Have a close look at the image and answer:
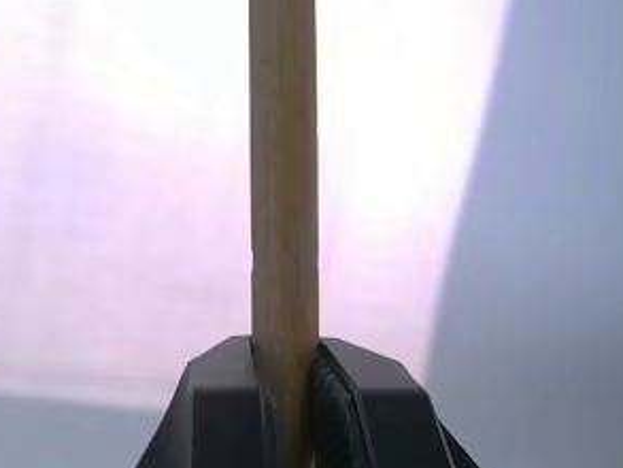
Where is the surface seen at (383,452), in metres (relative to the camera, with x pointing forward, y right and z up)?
(0.073, 0.006, -0.019)

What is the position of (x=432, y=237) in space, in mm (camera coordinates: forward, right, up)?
(790, 108, -4)

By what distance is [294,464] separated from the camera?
91 mm

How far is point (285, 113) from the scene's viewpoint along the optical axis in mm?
99

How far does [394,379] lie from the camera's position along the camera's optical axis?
0.08m

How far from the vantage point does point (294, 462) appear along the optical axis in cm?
9.1

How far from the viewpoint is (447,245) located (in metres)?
0.80

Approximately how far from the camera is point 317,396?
9.1 cm

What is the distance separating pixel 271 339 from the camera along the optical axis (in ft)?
0.31

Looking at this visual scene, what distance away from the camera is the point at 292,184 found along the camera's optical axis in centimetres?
9.8

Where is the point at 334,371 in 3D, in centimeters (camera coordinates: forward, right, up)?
(8.9, 0.2, -1.4)

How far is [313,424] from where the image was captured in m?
0.09
